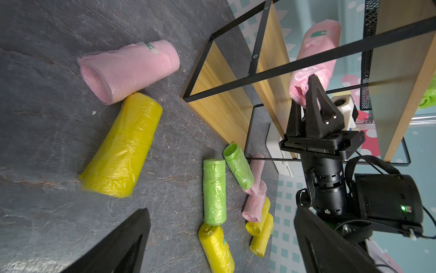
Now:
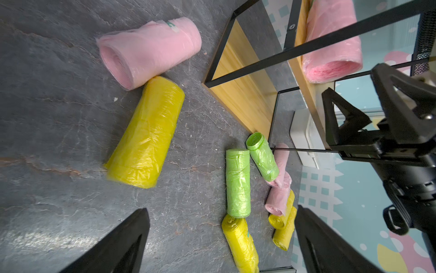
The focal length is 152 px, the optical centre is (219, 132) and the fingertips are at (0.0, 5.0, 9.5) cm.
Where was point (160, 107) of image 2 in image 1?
[137, 120]
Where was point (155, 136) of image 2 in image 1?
[132, 148]
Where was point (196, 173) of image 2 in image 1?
[174, 182]
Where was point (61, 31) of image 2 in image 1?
[42, 49]
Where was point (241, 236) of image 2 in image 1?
[216, 243]
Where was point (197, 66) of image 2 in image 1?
[176, 82]
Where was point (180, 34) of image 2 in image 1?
[159, 55]
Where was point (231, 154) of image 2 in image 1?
[208, 164]
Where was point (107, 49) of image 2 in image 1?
[88, 68]
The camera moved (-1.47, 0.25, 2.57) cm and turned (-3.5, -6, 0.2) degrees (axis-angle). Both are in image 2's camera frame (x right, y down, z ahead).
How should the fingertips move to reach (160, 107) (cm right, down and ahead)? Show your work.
In image 1: (137, 120)
Lens distortion: small
Without the rotation = (137, 120) rotated by (3.5, 6, -0.2) degrees = (156, 112)
Parallax in y = 112 − 107 = 5 px, too small to triangulate
Depth by eye ≈ 19.5 cm
Right of the camera ≈ -7.7 cm
Down from the camera ≈ -3.0 cm
From the fingertips = (right, down, depth) − fingertips = (-7.7, -3.0, 19.5) − (0.0, 5.0, 9.5) = (-7.7, -8.0, 10.0) cm
If I closed now, would that point be between the fingertips? no
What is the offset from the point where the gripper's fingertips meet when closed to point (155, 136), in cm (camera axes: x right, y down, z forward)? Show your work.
In image 1: (132, 148)
Lens distortion: small
Without the rotation = (132, 148) rotated by (3.5, 6, -0.2) degrees = (152, 138)
Parallax in x = 152 − 155 = -3 px, too small to triangulate
Depth by eye ≈ 18.9 cm
Right of the camera = (x − centre x) × depth ÷ focal length = (155 − 219) × 18.9 ÷ 152 = -8.0 cm
Down from the camera = (y − centre y) × depth ÷ focal length = (136 − 132) × 18.9 ÷ 152 = 0.5 cm
From the fingertips = (right, down, depth) − fingertips = (-8.0, 0.5, 18.9) − (0.0, 5.0, 9.5) = (-8.0, -4.5, 9.4) cm
If I closed now, would that point be between the fingertips? no
